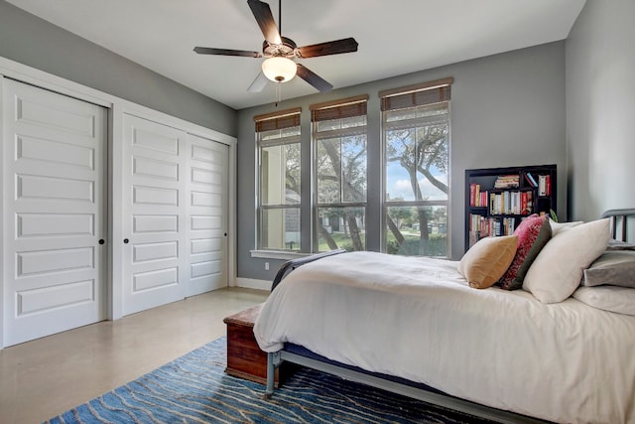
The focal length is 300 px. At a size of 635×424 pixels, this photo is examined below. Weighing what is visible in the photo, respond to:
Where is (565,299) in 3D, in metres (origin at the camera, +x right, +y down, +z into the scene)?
(1.08, 0.38, 1.30)

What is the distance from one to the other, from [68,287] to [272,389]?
2.48 m

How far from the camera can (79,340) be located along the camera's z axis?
2.73 m

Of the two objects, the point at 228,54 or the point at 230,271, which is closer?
the point at 228,54

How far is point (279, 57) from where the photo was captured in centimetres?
233

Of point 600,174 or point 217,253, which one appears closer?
point 600,174

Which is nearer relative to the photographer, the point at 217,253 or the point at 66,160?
the point at 66,160

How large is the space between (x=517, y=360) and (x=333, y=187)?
3249 mm

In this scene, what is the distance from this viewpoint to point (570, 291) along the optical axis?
129 centimetres

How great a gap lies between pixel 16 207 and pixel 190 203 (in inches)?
71.2

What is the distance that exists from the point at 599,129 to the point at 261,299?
3.89m

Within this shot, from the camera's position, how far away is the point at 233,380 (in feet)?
6.73

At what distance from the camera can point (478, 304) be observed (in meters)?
1.30

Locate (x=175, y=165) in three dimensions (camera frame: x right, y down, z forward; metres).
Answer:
(-1.91, -0.62, 3.99)

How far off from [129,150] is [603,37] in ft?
14.5

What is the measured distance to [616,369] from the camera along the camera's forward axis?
1061 millimetres

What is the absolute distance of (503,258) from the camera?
1.57 m

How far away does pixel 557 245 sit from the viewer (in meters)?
1.41

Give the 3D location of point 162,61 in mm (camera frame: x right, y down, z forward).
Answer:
(-1792, -1740, 3439)

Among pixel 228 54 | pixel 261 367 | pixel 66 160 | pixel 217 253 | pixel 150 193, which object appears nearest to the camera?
pixel 261 367

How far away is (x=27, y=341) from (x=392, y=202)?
396cm

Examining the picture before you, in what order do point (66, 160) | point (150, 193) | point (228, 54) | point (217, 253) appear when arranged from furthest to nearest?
point (217, 253) → point (150, 193) → point (66, 160) → point (228, 54)

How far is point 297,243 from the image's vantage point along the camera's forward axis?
448cm
